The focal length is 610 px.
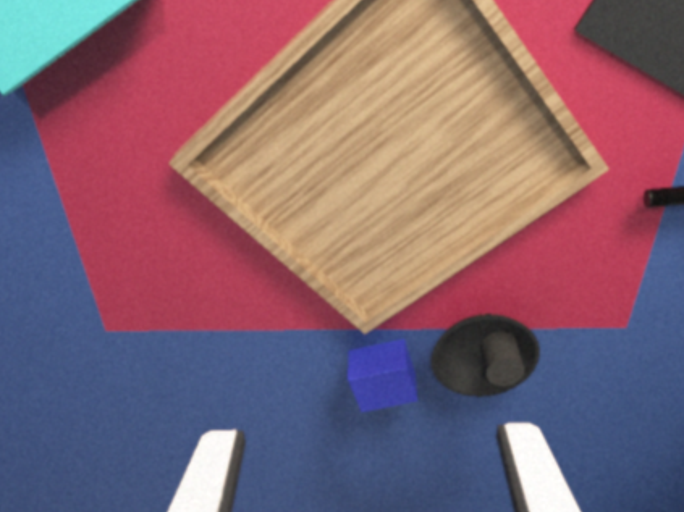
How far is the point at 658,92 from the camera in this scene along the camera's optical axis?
1.108 ft

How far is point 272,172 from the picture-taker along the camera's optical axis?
1.214 feet

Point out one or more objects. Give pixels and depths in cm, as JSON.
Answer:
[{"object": "tray", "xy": [393, 134], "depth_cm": 35.4}, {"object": "cylinder", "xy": [502, 359], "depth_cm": 40.4}, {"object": "bowl", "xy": [466, 354], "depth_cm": 44.3}]

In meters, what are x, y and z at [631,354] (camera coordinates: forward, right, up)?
(0.444, 0.218, -0.074)

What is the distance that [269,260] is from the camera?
0.408 m

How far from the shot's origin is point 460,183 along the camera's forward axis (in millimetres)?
369

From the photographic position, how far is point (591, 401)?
0.472 metres

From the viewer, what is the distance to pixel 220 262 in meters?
0.411

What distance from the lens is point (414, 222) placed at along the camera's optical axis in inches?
15.15

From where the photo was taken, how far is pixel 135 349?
45.6cm

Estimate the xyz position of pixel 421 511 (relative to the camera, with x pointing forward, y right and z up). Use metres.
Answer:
(0.557, 0.074, -0.240)
